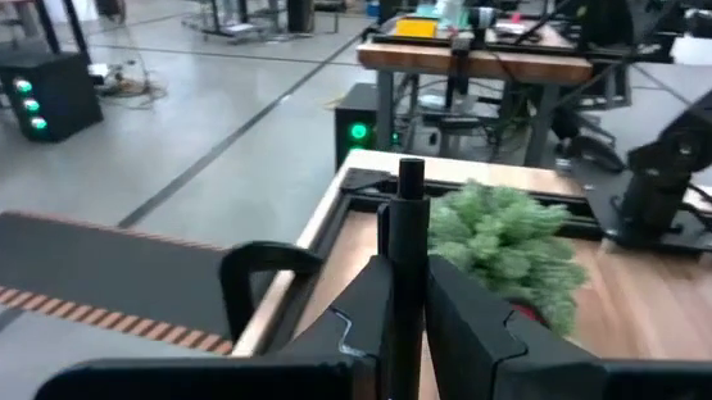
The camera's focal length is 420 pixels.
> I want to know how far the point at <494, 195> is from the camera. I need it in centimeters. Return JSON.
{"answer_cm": 30.7}
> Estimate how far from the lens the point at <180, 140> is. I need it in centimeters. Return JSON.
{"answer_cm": 276.3}
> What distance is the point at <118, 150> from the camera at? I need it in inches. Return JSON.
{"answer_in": 103.3}
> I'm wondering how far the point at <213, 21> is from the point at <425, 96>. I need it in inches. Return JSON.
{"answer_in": 131.4}
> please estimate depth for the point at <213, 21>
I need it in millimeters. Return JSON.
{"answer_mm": 5034}
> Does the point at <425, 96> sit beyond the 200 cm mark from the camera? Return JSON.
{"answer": true}
